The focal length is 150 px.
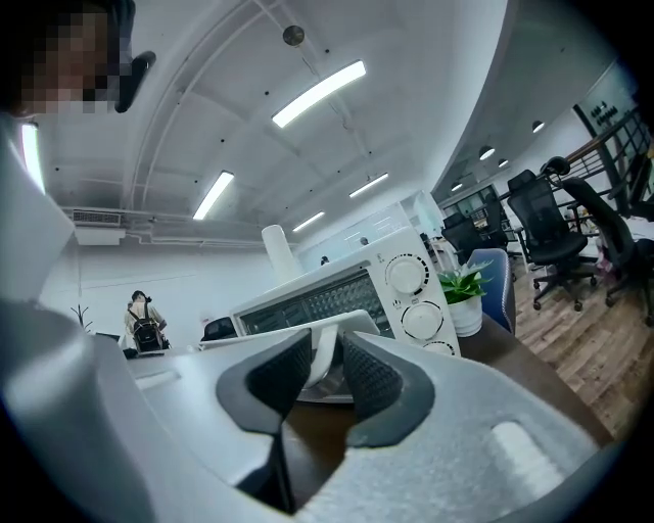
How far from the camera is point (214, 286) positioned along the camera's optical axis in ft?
10.015

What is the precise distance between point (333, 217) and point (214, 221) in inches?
139.64

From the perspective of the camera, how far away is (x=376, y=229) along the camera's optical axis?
4.514 metres

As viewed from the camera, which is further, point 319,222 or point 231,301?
point 319,222

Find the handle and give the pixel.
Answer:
[324,352]

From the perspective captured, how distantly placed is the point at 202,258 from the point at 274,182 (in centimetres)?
251.3

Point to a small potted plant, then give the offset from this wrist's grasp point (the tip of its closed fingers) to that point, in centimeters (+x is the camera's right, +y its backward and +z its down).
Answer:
(465, 297), offset (26.7, -12.5, 2.2)

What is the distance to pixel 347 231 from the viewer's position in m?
4.905

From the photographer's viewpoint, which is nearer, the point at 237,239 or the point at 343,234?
the point at 237,239

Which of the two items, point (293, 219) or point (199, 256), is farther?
point (293, 219)

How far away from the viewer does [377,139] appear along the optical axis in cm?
314.8

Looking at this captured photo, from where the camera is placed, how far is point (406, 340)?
16.7cm

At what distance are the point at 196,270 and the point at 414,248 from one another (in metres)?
4.058

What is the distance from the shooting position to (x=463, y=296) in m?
0.232

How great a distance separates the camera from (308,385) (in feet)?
0.289

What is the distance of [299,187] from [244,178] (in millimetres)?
1563

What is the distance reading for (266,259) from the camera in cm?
473.4

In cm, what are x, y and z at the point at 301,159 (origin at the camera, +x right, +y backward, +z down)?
(-59.6, -309.9, -220.6)

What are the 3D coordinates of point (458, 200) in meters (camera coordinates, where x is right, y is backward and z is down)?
(4.668, -4.405, -2.066)
